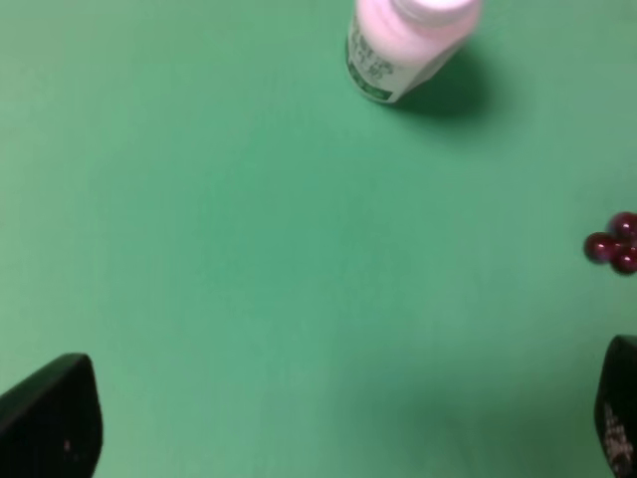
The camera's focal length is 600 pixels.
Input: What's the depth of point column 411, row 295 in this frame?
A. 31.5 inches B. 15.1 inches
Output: B.
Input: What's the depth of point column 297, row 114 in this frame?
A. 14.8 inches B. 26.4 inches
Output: A.
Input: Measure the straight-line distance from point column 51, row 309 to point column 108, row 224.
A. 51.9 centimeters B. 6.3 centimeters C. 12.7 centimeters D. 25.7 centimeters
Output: B.
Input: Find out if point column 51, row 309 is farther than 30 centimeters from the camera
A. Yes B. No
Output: A.
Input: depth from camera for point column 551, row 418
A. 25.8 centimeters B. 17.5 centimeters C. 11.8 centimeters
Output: C.
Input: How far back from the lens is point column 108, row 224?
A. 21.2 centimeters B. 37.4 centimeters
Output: B.
